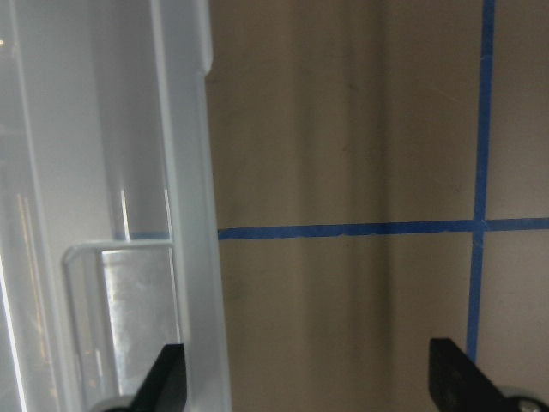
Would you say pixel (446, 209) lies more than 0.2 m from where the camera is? Yes
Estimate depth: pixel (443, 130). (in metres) 0.321
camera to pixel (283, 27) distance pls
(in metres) 0.304
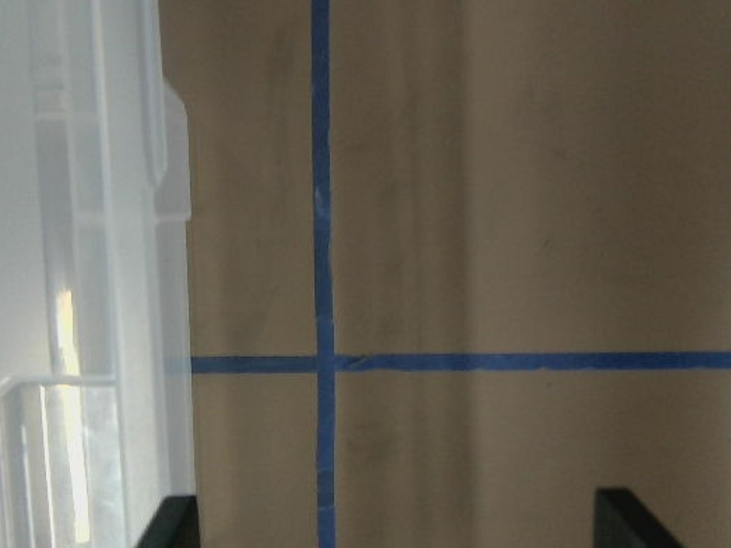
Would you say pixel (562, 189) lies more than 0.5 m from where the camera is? No
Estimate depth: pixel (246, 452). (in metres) 0.374
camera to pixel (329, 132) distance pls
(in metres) 0.360
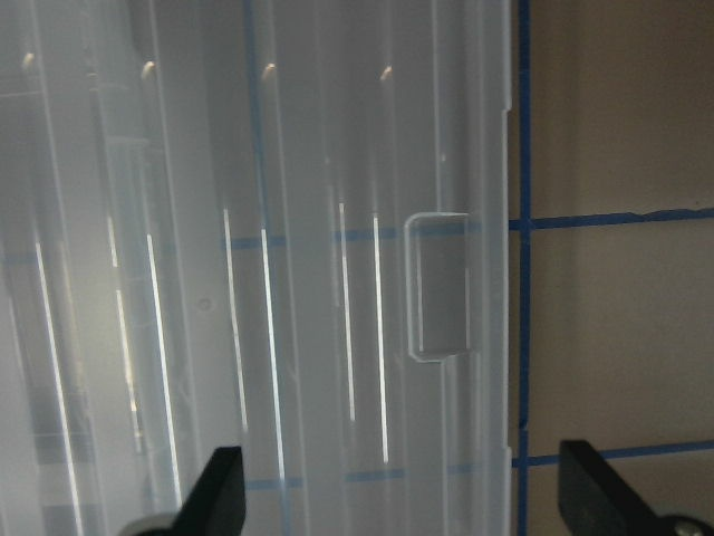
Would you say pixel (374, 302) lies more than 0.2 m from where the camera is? Yes
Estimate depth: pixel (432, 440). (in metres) 0.509
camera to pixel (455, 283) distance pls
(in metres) 0.484
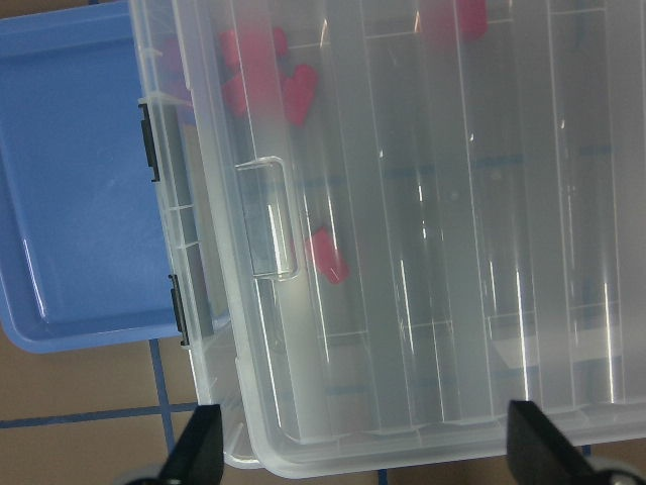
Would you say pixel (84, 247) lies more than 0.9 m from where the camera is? No
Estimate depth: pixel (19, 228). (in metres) 0.486
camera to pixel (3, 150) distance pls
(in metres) 0.473
